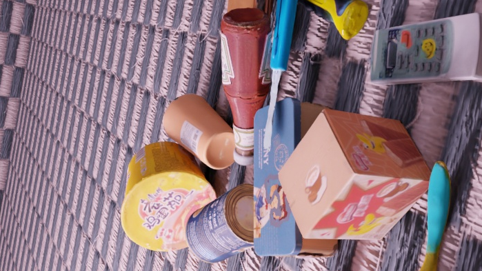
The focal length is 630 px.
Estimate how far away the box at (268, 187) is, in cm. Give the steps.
Opposite edges: (294, 98), (294, 255)
Real span ≈ 17.4 cm
Apparent span = 255 − 98 = 157 px
Distance from the camera = focal length × real span ÷ apparent span = 630 × 17.4 ÷ 157 = 69.8 cm
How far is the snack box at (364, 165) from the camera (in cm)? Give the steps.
Opposite edges: (278, 173), (429, 173)
Real span ≈ 14.0 cm
Apparent span = 429 − 278 = 151 px
Distance from the camera = focal length × real span ÷ apparent span = 630 × 14.0 ÷ 151 = 58.4 cm
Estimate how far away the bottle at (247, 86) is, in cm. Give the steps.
Opposite edges: (244, 7), (244, 165)
Real span ≈ 19.4 cm
Apparent span = 165 − 7 = 158 px
Distance from the camera = focal length × real span ÷ apparent span = 630 × 19.4 ÷ 158 = 77.4 cm
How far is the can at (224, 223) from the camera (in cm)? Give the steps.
Opposite edges: (249, 184), (199, 258)
Real span ≈ 11.2 cm
Apparent span = √((249 − 199)² + (258 − 184)²) = 89 px
Distance from the camera = focal length × real span ÷ apparent span = 630 × 11.2 ÷ 89 = 79.3 cm
